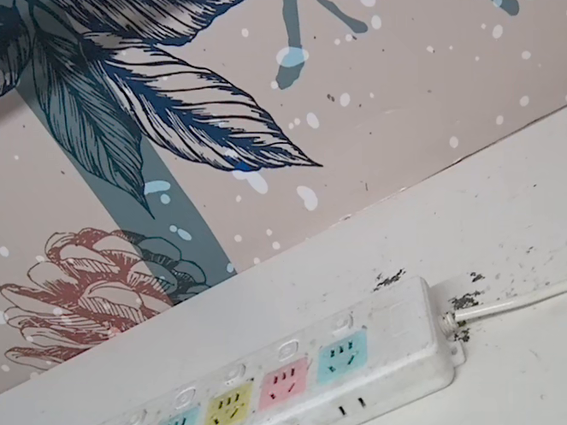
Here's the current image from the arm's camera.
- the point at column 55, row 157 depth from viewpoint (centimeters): 65.5
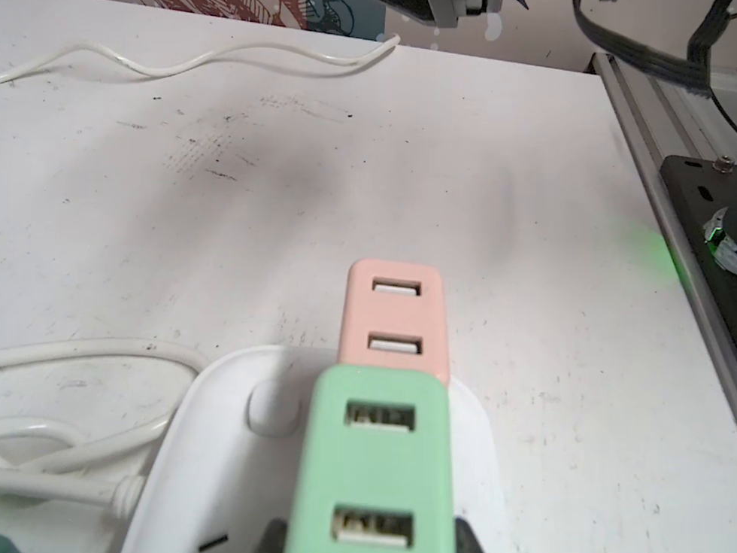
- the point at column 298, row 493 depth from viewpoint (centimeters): 8.0
